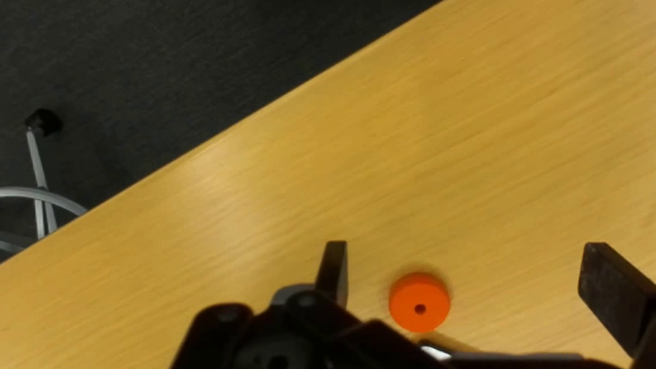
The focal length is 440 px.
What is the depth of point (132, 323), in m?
0.28
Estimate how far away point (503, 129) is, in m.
0.23
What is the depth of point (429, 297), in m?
0.26
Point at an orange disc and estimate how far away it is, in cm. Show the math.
Location: (419, 299)
Edges: (389, 302), (450, 302)
Size in the image = 450 - 389 = 61 px
True size: about 3.6 cm
Depth = focal length * true size / size in the image = 440 * 3.6 / 61 = 26.0 cm
